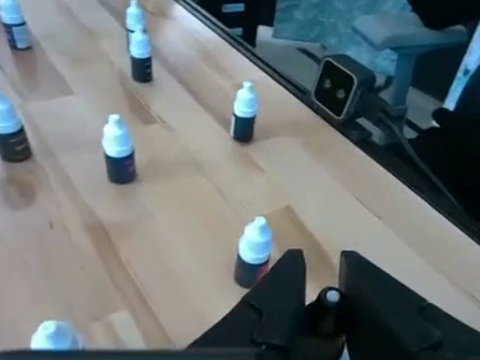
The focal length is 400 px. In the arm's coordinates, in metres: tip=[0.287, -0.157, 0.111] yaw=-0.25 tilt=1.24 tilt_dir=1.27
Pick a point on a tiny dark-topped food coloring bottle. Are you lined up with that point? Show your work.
Tiny dark-topped food coloring bottle: pixel (323, 348)
Going straight down, the gripper lands: below the picture
Offset right in the picture ≈ -0.001 m
Offset up in the picture ≈ -0.019 m (measured in the arm's xy plane; from this camera angle, the point appears above the landing spot)
Picture right, in the arm's axes = (cos(yaw), sin(yaw)) = (cos(-0.25), sin(-0.25)) = (0.969, -0.247)
Picture up, in the arm's axes = (-sin(yaw), cos(yaw)) = (0.247, 0.969)
Move = offset right × picture right + offset up × picture up = -0.001 × (0.969, -0.247) + (-0.019) × (0.247, 0.969) = (-0.006, -0.018) m
Target = tip + move = (0.287, -0.157) + (-0.006, -0.018) = (0.281, -0.175) m
Distance to move = √((-0.006)² + (-0.018)²) = 0.019 m
Lined up (within 0.02 m)? 0.019 < 0.02, so yes
